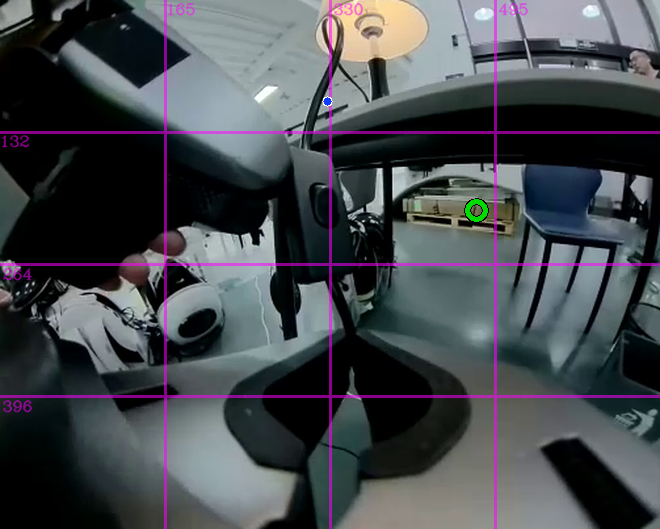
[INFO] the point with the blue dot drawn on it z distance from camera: 11.9 ft.
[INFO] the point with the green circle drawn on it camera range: 5.4 ft.
